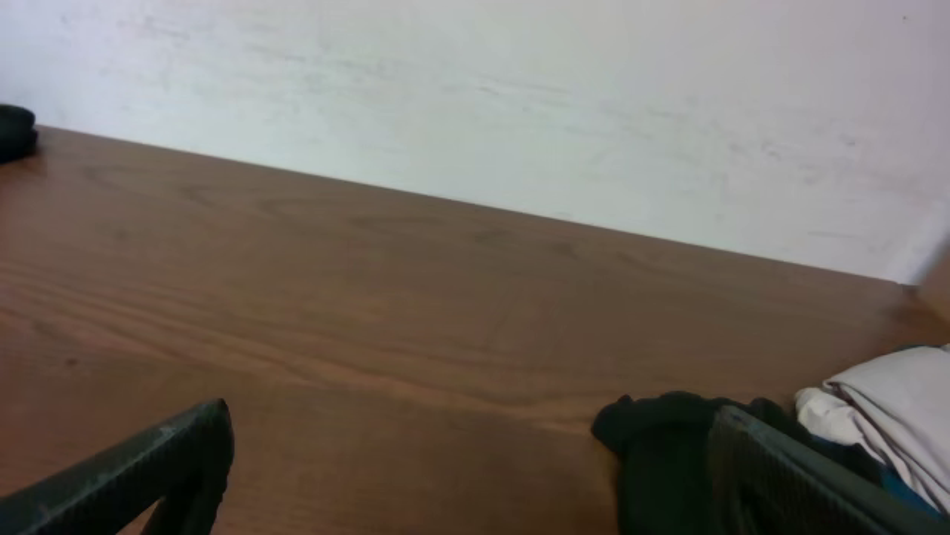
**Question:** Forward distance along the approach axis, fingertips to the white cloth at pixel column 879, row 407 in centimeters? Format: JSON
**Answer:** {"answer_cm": 18.3}

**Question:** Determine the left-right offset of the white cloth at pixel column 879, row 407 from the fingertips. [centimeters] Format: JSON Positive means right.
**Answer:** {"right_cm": 27.4}

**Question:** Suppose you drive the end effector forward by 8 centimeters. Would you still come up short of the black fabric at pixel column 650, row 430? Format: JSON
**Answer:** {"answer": true}

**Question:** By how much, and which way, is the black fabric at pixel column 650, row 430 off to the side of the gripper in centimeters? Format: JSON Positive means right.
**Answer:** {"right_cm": 11.8}

